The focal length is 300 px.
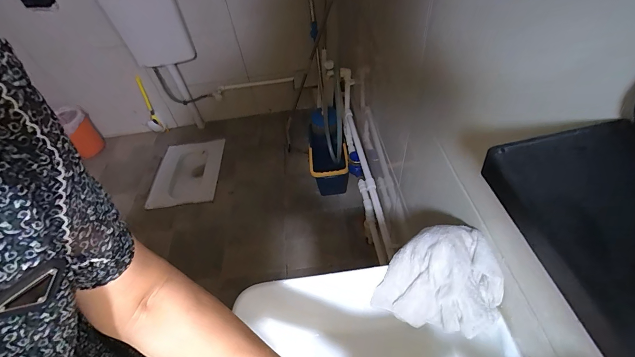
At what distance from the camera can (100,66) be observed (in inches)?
67.10

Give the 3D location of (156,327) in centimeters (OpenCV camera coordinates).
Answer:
(-15.8, 14.6, 29.2)

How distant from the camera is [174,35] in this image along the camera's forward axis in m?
1.704

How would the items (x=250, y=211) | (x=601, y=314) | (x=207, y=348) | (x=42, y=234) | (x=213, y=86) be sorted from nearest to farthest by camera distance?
(x=601, y=314) < (x=42, y=234) < (x=207, y=348) < (x=250, y=211) < (x=213, y=86)

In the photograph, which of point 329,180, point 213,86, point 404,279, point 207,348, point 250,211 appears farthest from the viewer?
point 213,86

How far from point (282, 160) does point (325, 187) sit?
0.461 m

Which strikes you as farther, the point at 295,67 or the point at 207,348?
the point at 295,67

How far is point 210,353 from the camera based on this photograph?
29.4 centimetres

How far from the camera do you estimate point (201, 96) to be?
1892mm

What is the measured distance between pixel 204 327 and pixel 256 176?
160.2 centimetres

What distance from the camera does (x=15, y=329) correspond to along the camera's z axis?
7.64 inches

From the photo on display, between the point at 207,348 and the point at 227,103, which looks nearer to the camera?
the point at 207,348

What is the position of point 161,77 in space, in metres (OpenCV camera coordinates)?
(-0.967, -0.623, 1.835)

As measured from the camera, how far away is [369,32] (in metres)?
1.144

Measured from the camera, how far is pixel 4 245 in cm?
17.5

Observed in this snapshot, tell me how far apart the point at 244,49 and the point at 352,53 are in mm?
726

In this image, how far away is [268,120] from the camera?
76.17 inches

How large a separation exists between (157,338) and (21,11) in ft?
7.086

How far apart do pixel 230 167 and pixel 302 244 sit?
0.733 meters

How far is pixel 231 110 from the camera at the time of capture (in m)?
1.919

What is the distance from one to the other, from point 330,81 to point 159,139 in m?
1.154

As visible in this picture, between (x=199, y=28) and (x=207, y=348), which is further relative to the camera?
(x=199, y=28)

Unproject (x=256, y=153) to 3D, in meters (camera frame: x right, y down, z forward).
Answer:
(-0.397, -0.161, 1.930)
